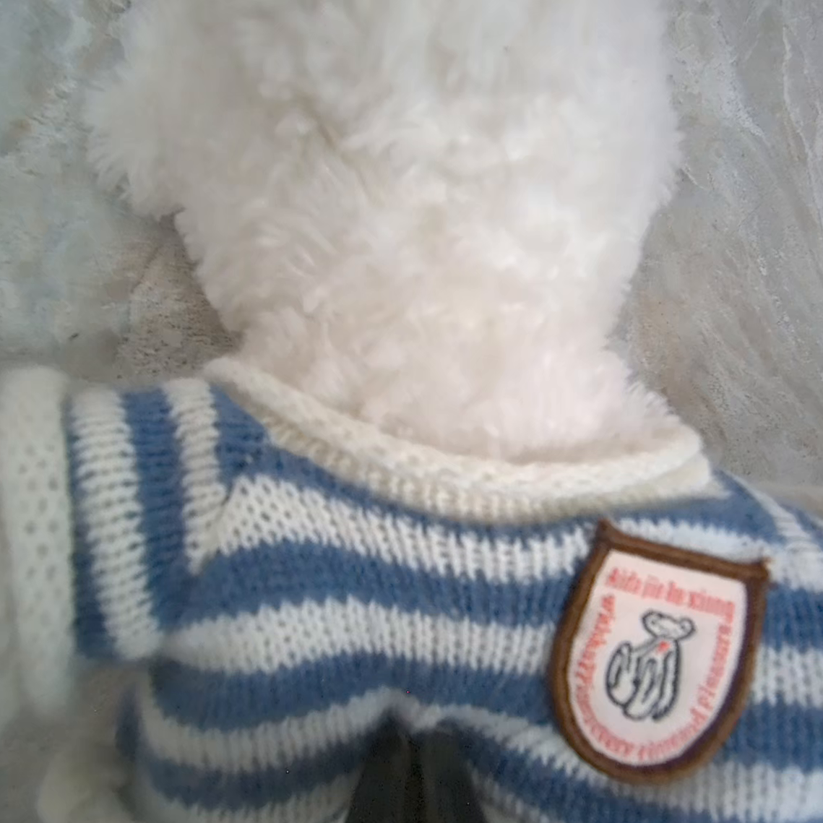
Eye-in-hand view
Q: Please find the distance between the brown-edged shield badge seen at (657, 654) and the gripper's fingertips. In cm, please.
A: 4.9
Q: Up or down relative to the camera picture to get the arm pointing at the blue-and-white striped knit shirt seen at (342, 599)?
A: up
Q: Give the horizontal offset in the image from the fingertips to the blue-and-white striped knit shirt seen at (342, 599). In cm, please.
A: left: 1.0
